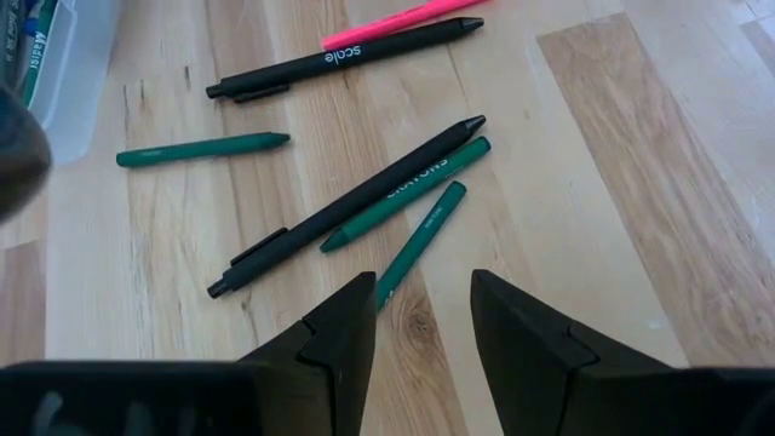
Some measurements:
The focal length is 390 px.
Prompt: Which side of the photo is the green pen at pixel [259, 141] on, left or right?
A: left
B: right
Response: A

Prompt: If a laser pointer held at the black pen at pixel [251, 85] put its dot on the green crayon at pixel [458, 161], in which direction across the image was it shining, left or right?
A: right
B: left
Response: A

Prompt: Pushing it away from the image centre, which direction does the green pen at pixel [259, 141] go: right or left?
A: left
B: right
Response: A

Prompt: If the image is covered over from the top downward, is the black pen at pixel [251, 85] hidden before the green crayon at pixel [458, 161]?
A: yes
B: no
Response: A

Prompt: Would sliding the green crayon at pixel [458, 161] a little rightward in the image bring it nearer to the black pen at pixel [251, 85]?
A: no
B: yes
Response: A

